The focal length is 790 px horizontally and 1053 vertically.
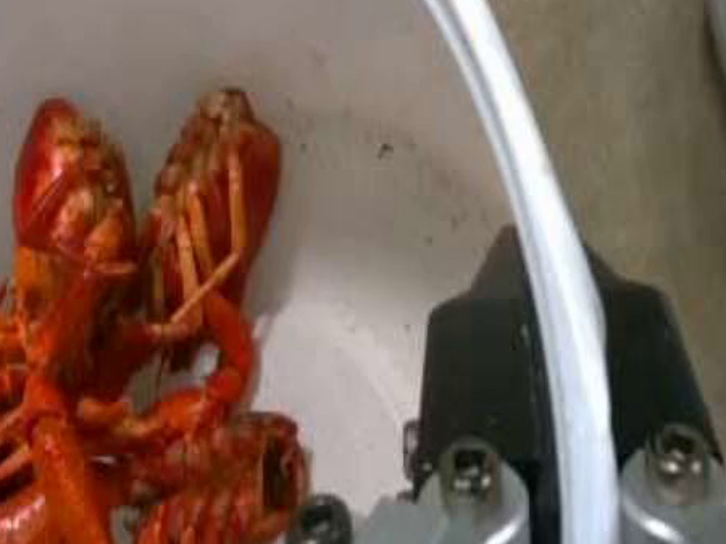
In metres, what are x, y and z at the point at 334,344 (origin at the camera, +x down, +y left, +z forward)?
(0.015, 0.007, 0.223)

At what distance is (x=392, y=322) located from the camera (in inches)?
8.47

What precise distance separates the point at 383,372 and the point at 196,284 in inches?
2.18

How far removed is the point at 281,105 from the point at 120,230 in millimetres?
53

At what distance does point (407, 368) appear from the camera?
21.5cm

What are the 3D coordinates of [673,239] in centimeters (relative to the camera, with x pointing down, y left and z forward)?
(-2.3, -31.5, 76.0)

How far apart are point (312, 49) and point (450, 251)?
52 mm

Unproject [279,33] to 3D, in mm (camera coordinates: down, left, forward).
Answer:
(-46, 20, 203)

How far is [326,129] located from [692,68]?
0.68 metres

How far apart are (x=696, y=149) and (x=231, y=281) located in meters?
0.66

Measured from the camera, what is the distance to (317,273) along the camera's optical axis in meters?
0.23

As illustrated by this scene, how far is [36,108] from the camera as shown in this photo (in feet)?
0.78

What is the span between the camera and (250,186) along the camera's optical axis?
227 mm

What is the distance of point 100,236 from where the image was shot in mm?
229

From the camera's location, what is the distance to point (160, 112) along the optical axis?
0.24 meters

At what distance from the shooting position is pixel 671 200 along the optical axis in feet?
2.51

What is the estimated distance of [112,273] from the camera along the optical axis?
0.23 meters
